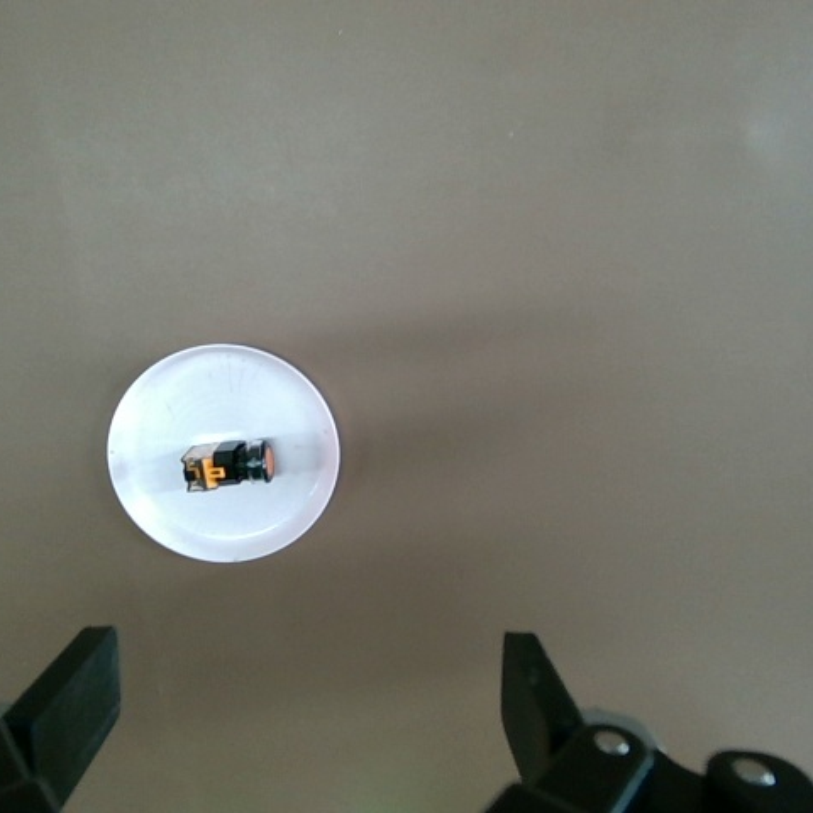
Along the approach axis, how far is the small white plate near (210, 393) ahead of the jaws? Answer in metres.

0.375 metres

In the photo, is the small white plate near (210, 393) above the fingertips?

Yes

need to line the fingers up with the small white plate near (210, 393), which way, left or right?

Left

